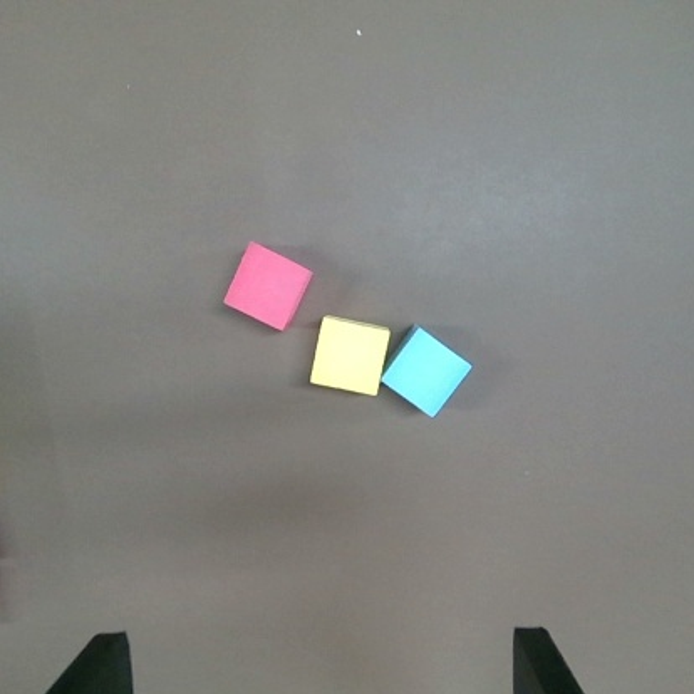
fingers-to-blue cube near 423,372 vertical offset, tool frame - Up 4 cm.
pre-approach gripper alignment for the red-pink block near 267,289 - Left 7 cm, up 11 cm.
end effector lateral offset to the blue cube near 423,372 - Right 7 cm.
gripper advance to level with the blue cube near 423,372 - 43 cm.
